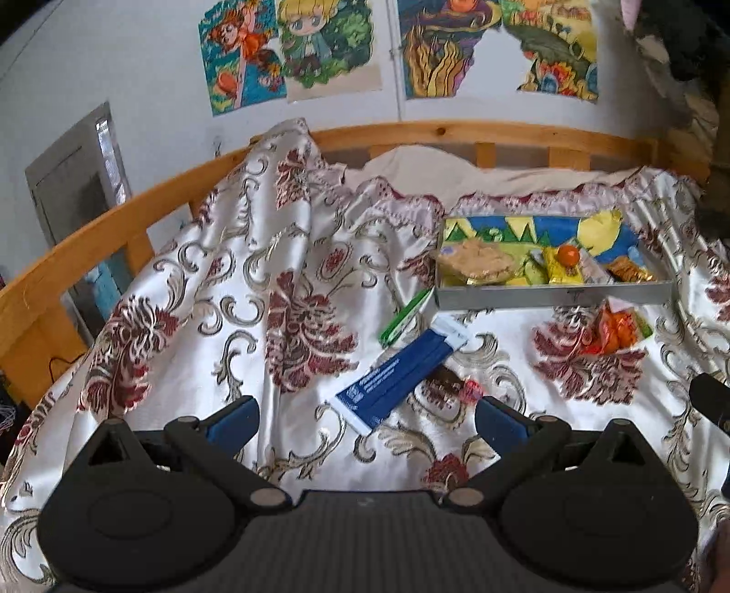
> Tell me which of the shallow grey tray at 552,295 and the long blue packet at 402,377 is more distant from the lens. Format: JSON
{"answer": "shallow grey tray"}
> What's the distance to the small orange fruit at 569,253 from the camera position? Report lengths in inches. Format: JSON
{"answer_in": 16.2}
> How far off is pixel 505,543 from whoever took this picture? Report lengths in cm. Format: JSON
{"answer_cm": 4.5}
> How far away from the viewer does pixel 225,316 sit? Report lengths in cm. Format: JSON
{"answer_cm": 33.5}
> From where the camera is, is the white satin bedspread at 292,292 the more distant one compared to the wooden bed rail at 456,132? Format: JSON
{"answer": false}
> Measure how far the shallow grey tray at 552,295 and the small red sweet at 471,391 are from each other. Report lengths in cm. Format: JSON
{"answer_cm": 17.9}
